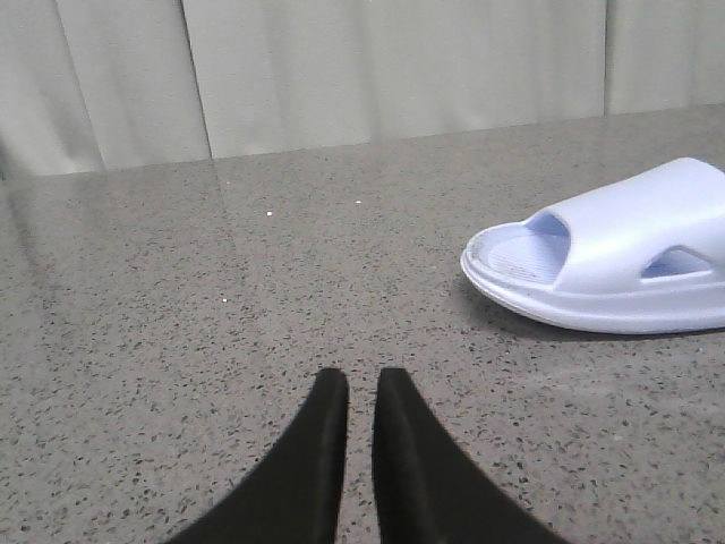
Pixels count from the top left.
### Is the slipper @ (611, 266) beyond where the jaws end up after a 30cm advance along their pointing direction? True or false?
false

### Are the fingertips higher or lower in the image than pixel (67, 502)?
higher

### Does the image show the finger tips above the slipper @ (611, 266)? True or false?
false

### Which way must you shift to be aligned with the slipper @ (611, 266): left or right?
right

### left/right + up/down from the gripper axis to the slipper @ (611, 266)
right: 11.0cm; down: 2.1cm

